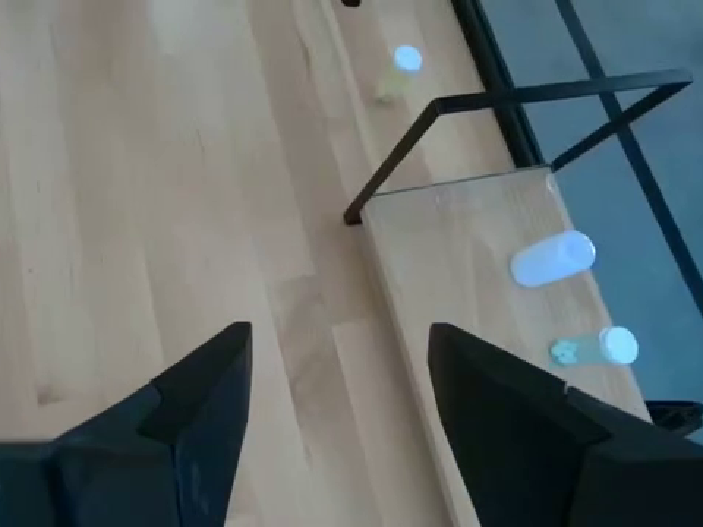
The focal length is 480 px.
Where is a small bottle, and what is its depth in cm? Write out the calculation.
Position in the image: (608, 346)
Endpoints: (551, 347), (637, 345)
Size in the image = √((637 - 551)² + (347 - 345)²) = 86 px
Real size ≈ 6.3 cm
Distance = focal length · real size / size in the image = 480 · 6.3 / 86 = 35.2 cm
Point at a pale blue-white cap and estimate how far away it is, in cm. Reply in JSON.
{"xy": [406, 56], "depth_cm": 43.1}
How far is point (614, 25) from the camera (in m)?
1.854
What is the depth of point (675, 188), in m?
1.682
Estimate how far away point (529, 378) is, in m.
0.077
